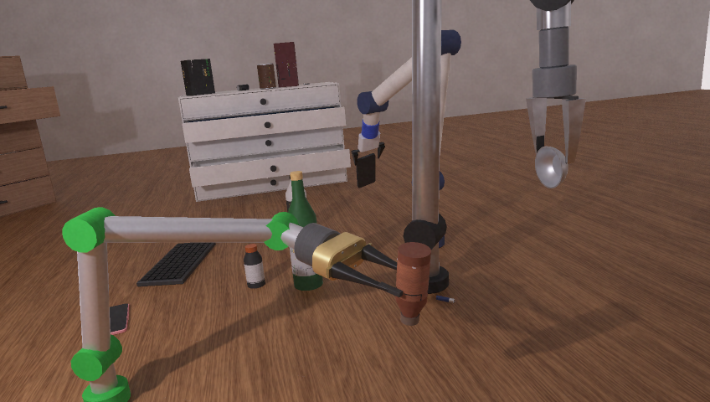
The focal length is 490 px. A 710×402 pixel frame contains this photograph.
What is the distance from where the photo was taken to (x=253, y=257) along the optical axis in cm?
127.7

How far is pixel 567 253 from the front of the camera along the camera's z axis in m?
1.357

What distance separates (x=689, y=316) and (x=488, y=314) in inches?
15.67

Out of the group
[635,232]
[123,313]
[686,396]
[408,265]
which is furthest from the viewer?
[635,232]

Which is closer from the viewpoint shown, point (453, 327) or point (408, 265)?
point (408, 265)

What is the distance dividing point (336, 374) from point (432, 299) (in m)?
0.343

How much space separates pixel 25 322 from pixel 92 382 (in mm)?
512

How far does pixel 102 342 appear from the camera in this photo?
0.835 meters

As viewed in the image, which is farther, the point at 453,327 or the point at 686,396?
the point at 453,327

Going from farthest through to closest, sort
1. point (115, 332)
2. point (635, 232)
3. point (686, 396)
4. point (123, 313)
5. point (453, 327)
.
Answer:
point (635, 232)
point (123, 313)
point (115, 332)
point (453, 327)
point (686, 396)

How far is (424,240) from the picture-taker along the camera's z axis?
1.158 m

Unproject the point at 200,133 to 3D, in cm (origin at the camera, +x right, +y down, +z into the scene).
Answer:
(-63.9, -27.9, 204.1)

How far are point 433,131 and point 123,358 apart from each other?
32.04 inches

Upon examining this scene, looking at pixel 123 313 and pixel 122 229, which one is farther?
pixel 123 313

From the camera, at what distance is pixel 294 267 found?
49.41 inches

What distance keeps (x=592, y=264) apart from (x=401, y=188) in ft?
3.304

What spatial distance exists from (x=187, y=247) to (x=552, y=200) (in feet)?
4.270

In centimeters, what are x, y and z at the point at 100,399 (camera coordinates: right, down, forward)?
(-43.5, 33.8, 84.2)

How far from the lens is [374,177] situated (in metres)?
1.747

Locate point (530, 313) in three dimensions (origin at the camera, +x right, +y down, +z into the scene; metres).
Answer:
(0.379, 0.243, 1.066)

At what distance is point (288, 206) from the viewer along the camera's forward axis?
1.648 metres

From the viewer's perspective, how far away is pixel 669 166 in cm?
217.4

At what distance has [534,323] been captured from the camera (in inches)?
40.41
